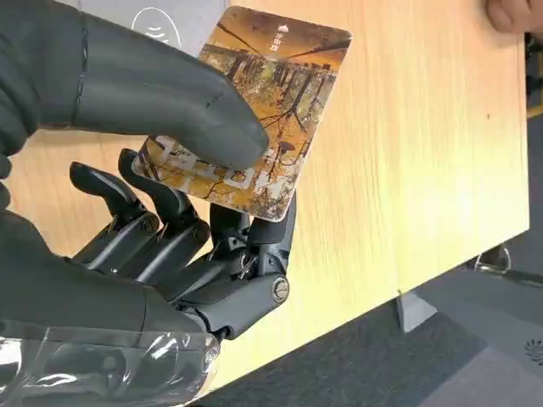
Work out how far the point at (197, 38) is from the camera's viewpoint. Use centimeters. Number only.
21.1

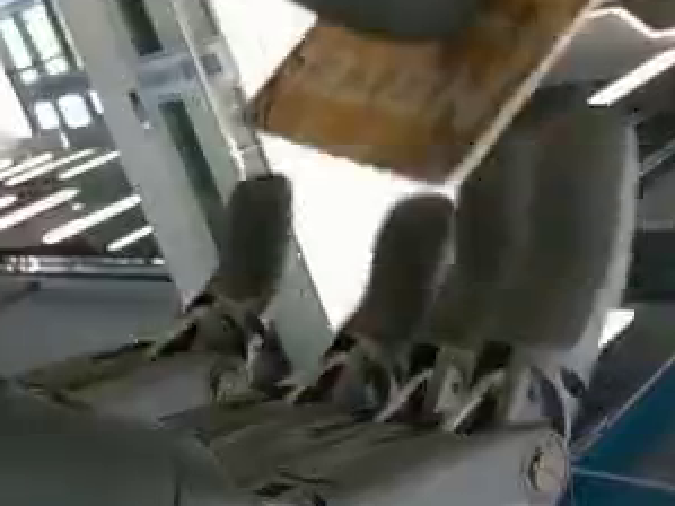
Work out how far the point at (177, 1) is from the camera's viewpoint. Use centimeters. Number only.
335.2

